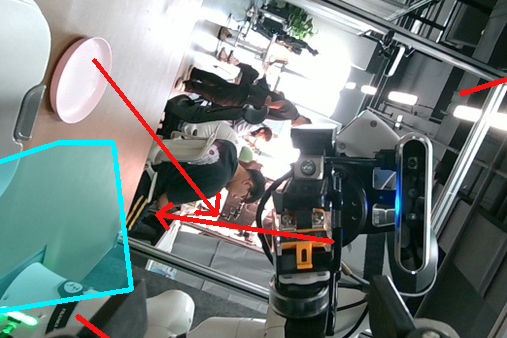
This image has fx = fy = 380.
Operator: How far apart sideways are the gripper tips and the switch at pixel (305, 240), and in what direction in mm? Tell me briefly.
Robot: 29 millimeters right, roughly.
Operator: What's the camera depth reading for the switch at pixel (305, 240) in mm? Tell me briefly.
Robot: Around 324 millimeters.
